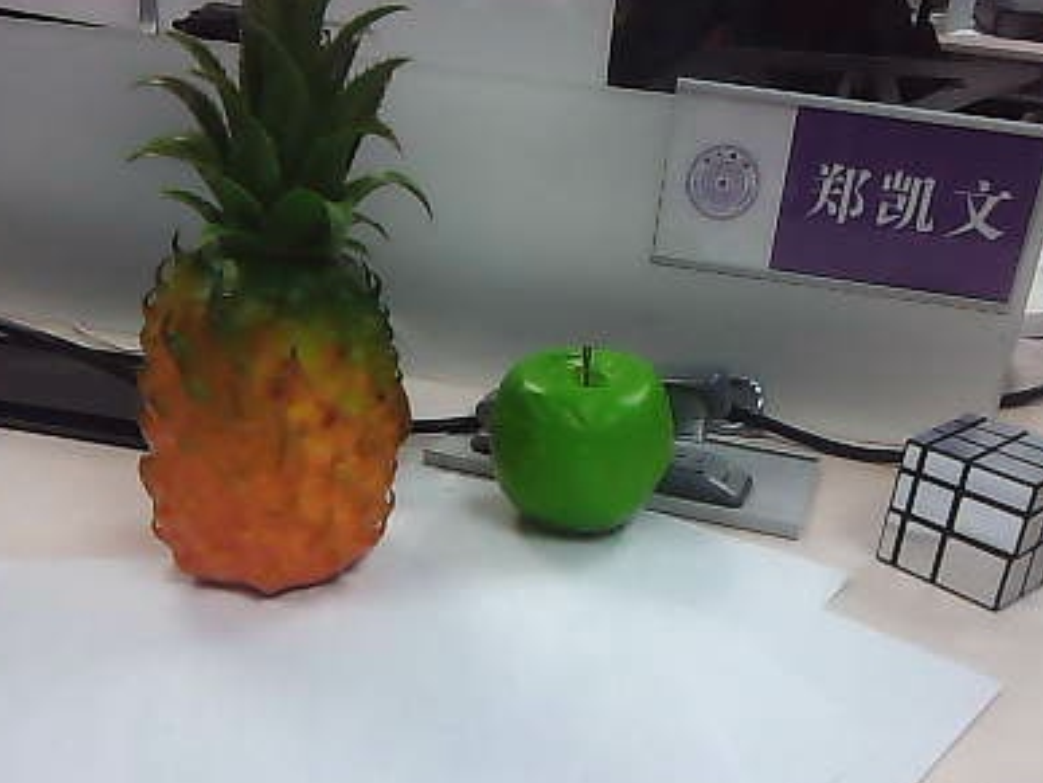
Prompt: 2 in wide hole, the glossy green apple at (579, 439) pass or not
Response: No

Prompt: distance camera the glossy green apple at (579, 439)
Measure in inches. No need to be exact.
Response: 19 in from the camera.

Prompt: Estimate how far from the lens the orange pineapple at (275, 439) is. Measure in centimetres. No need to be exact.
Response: About 43 cm from the camera.

